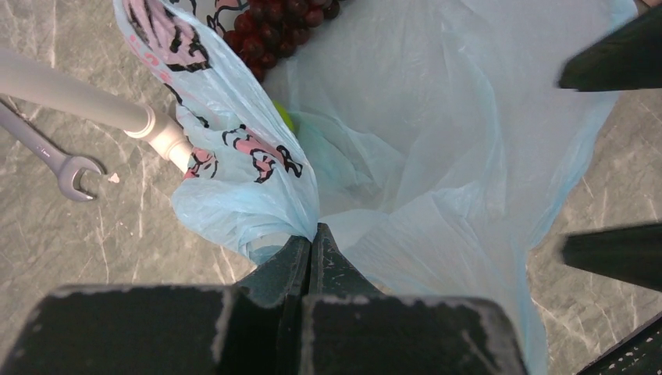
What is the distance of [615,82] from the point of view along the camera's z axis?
0.12 m

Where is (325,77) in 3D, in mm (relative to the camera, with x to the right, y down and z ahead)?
(-4, -114, 345)

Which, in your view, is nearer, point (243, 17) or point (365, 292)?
point (365, 292)

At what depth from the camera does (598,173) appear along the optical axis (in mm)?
322

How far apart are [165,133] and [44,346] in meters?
0.33

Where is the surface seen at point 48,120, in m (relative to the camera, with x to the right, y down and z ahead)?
(-0.308, -0.075, 0.364)

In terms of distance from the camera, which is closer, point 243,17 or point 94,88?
point 94,88

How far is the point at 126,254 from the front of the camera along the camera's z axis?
35.1 centimetres

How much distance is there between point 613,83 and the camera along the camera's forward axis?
0.406 feet

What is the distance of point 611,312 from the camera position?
12.41 inches

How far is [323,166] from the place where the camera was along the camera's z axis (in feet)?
1.11

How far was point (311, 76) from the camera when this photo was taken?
346mm

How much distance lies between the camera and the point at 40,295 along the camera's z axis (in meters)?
0.36

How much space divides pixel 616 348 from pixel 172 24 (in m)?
0.43

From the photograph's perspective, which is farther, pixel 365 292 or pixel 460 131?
pixel 460 131

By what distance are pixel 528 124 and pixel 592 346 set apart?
0.720ft

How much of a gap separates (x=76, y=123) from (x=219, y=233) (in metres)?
0.33

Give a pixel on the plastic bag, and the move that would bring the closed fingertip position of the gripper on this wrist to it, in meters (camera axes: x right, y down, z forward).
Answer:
(406, 141), offset (0.082, -0.066, 0.186)

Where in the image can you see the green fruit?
(285,118)
